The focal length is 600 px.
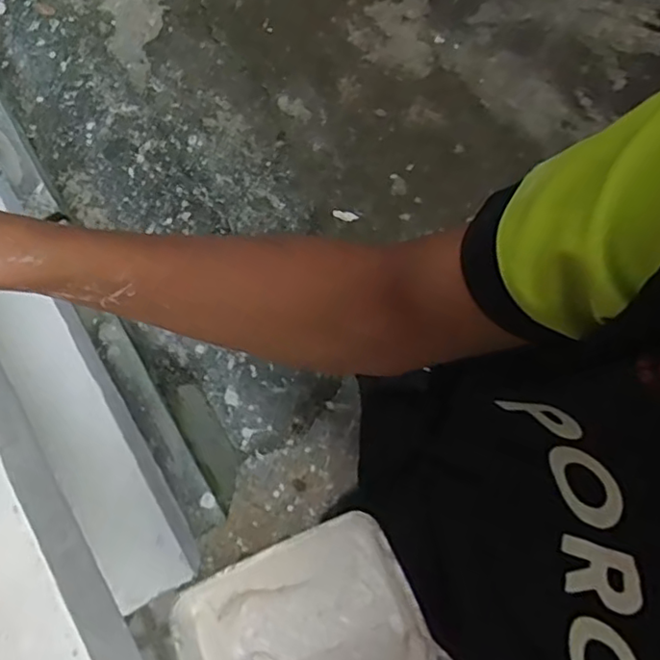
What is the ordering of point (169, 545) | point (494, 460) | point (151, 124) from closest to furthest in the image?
point (494, 460) < point (169, 545) < point (151, 124)

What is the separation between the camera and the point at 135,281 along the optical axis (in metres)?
0.299

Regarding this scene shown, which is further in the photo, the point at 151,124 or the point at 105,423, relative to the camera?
the point at 151,124

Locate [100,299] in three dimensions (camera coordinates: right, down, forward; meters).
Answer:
(-0.121, -0.016, 0.302)

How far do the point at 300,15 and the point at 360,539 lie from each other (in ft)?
4.897

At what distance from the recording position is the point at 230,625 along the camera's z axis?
49.6cm

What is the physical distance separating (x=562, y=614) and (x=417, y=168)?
4.353 feet

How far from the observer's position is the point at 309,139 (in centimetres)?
154.4

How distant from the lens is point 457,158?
1.592 meters

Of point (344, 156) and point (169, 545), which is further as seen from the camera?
point (344, 156)

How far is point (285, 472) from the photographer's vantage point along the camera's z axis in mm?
1513

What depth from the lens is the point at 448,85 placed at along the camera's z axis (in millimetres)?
1592

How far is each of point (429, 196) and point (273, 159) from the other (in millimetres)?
412

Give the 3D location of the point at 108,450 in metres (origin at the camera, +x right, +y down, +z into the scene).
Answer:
(-0.251, 0.133, 0.670)

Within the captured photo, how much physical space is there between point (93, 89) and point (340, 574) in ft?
4.668

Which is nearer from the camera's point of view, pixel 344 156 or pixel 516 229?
pixel 516 229

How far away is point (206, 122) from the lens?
1.513 m

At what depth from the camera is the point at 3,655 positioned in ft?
1.239

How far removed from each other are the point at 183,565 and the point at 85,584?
253mm

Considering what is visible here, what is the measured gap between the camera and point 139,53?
1509 millimetres

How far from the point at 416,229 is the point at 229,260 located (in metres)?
1.310

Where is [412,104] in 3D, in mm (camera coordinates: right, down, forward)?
(215, -606, 1584)

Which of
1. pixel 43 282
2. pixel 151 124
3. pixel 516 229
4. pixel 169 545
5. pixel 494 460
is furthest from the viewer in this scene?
pixel 151 124
